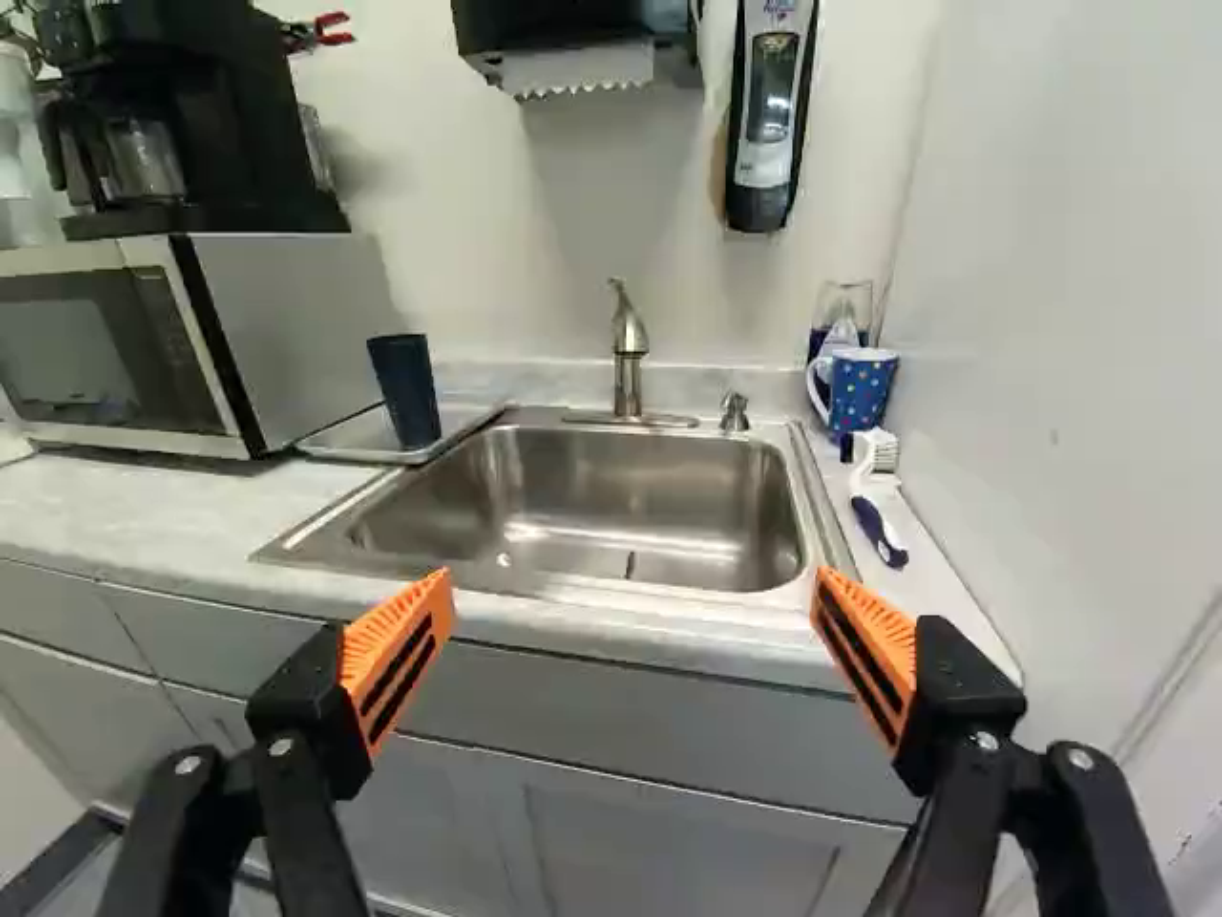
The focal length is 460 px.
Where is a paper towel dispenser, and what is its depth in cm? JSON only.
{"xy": [531, 46], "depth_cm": 54.7}
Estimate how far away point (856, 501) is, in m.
0.531
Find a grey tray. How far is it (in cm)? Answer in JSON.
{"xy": [363, 438], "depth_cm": 74.7}
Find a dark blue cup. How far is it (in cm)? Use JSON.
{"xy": [401, 354], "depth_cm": 69.3}
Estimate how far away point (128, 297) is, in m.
0.563
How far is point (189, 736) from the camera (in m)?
0.617
